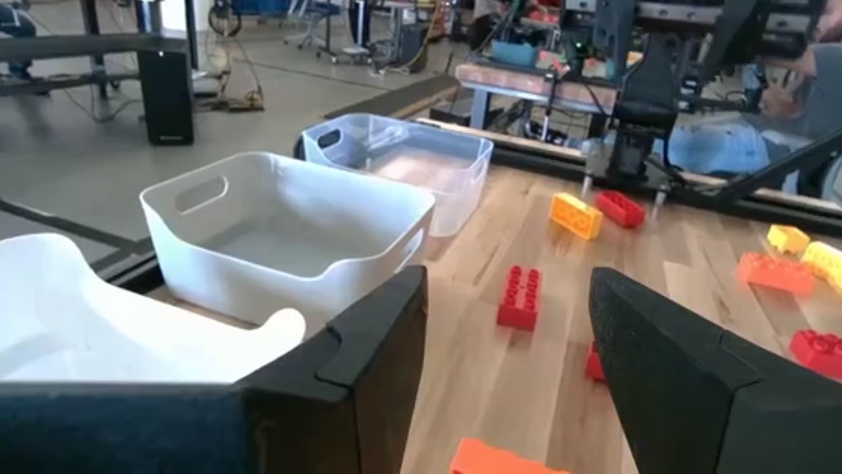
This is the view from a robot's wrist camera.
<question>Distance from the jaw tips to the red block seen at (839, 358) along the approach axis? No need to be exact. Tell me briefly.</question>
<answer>Roughly 22 centimetres ahead of the tips.</answer>
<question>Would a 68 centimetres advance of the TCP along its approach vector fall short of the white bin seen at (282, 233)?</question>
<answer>no</answer>
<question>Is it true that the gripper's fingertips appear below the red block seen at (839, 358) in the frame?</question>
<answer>No.</answer>
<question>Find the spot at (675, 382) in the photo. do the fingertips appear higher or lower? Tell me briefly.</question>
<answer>In the photo, the fingertips appear higher than the spot at (675, 382).</answer>
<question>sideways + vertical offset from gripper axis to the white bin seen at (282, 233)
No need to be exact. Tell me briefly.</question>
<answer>Move 20 centimetres left and 13 centimetres down.</answer>
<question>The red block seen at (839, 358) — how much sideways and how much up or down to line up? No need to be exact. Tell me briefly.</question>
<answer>It needs 28 centimetres right and 19 centimetres down.</answer>
